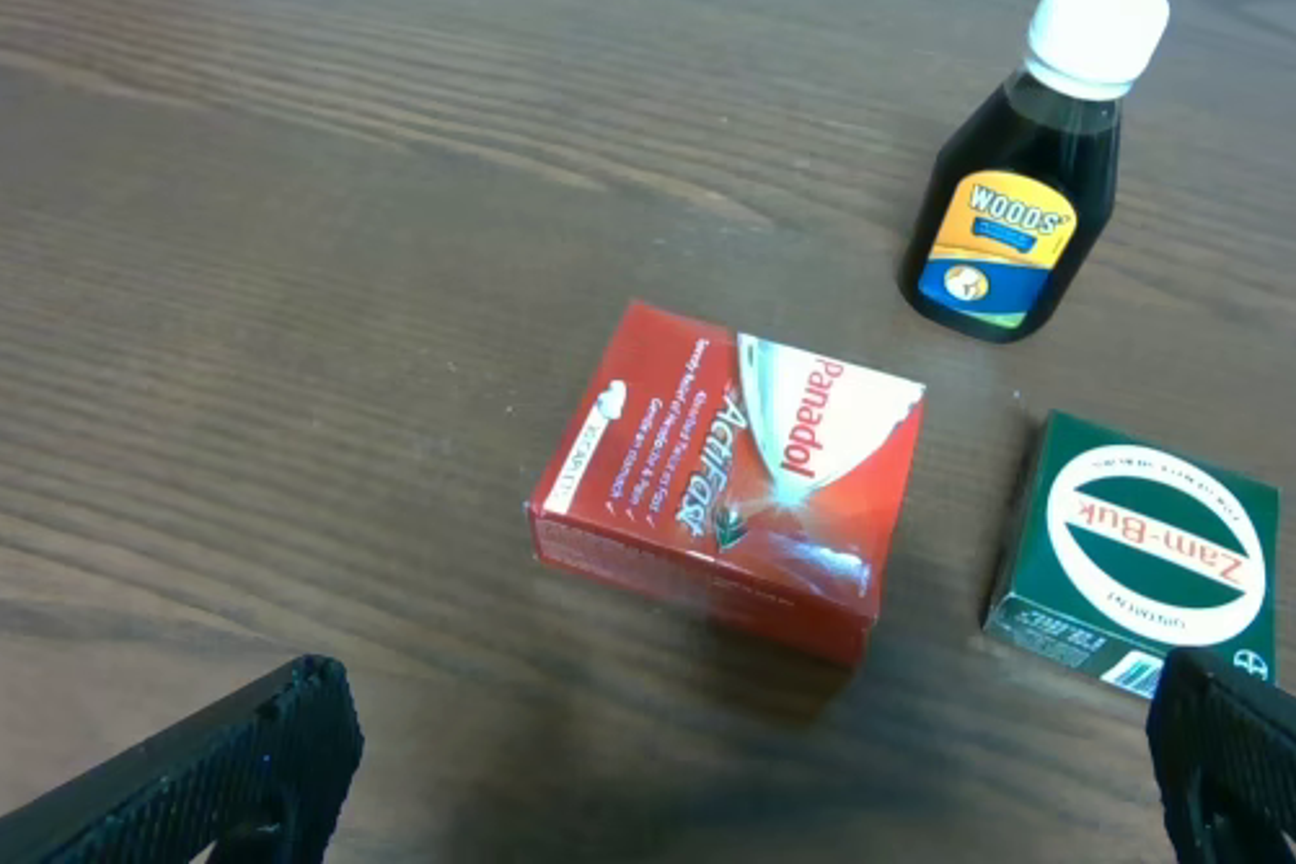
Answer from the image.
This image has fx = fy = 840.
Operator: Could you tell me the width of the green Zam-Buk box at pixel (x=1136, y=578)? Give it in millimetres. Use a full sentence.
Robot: The span of the green Zam-Buk box at pixel (x=1136, y=578) from edge to edge is 64 millimetres.
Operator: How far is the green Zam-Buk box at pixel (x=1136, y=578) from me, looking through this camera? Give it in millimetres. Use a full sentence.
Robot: Seen from the camera, the green Zam-Buk box at pixel (x=1136, y=578) lies at a depth of 207 millimetres.
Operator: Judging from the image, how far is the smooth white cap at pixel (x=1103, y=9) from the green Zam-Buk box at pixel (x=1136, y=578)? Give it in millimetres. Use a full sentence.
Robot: The smooth white cap at pixel (x=1103, y=9) and the green Zam-Buk box at pixel (x=1136, y=578) are 140 millimetres apart.
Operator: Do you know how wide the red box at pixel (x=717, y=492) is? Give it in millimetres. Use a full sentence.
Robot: The span of the red box at pixel (x=717, y=492) from edge to edge is 83 millimetres.
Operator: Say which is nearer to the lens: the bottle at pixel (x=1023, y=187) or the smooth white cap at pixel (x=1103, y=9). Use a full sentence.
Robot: Checking the bottle at pixel (x=1023, y=187) against the smooth white cap at pixel (x=1103, y=9), the one with less depth is the smooth white cap.
